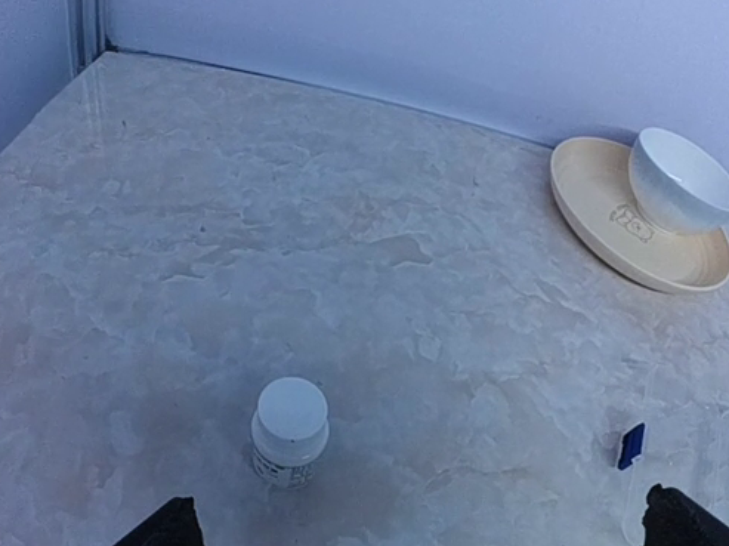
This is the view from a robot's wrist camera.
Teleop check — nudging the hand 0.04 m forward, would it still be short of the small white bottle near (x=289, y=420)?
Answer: yep
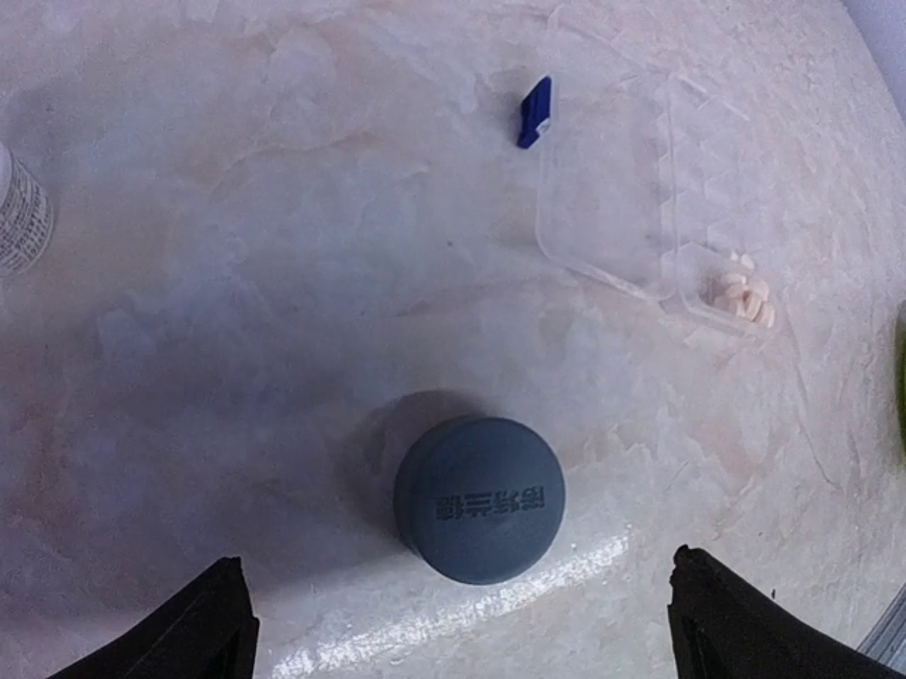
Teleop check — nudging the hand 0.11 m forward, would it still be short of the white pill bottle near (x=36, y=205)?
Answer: nope
